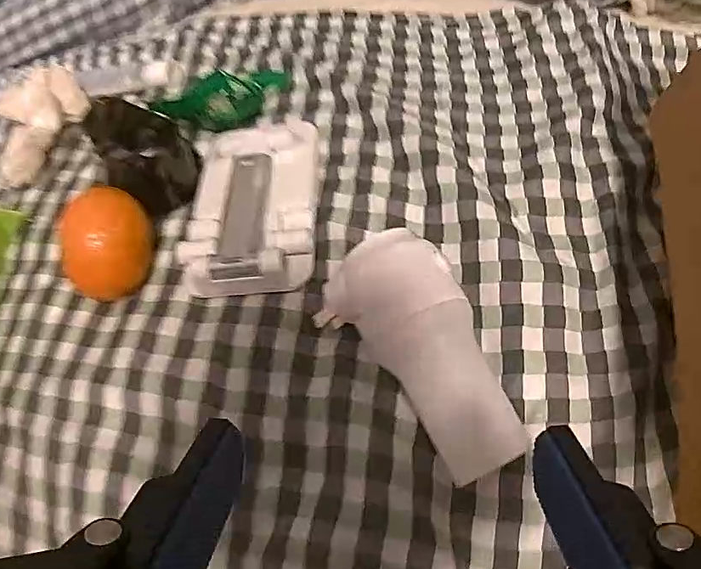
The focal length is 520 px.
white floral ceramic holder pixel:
no white floral ceramic holder in this image
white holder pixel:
(256,209)
